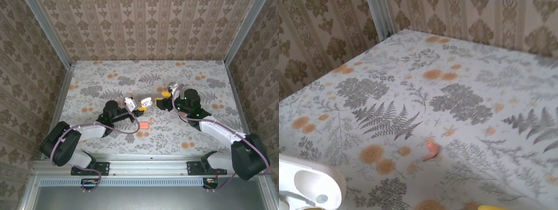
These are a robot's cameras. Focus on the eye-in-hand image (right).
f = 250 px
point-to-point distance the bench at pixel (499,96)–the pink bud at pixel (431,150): 17 cm
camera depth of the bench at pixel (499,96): 46 cm
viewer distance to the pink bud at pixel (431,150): 38 cm
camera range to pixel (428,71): 58 cm
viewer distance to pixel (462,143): 39 cm
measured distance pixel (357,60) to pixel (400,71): 17 cm
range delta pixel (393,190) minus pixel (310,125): -17 cm
